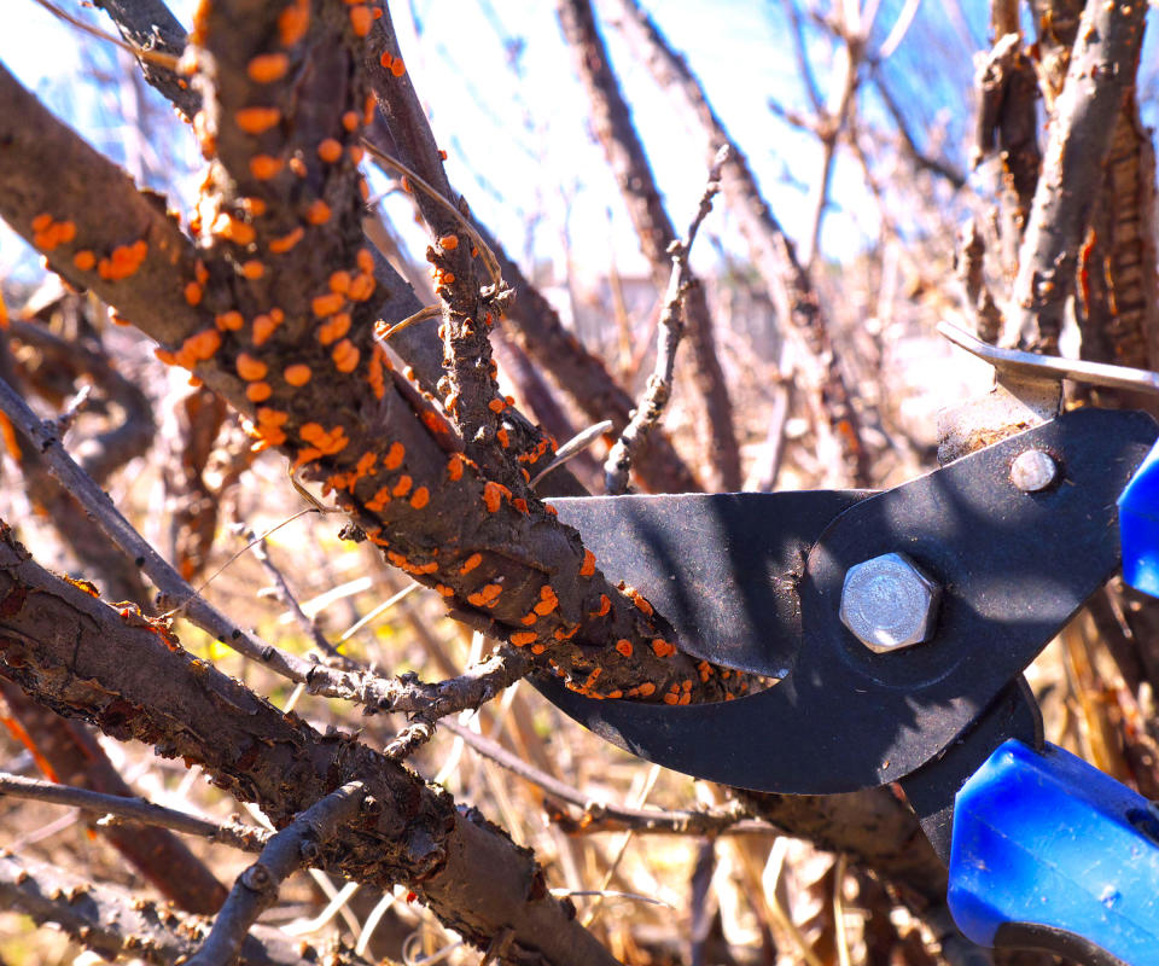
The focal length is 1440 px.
how wide the metal bolt at [890, 603] is? A rough figure will do. Answer in a sentence. Answer: My estimate is 15 millimeters.
Report the depth value at the metal bolt at [890, 603]. A rough figure will do. Answer in a sentence. Answer: Its depth is about 217 millimeters.
I want to know how far the small twig at [667, 343] is from the camera. A rough figure will do. Answer in a sentence. Answer: The camera is 259 millimeters from the small twig at [667, 343].
